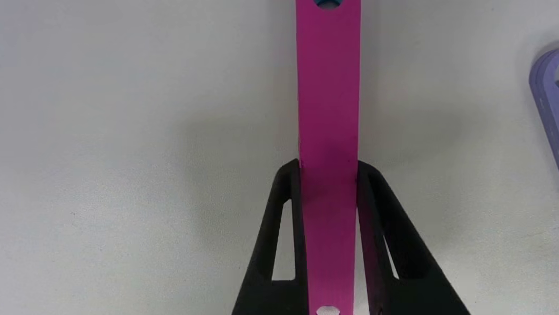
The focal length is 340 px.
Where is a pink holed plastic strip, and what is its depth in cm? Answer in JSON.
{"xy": [326, 27], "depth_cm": 9.8}
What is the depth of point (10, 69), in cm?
12.2
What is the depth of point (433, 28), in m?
0.116
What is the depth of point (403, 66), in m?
0.119
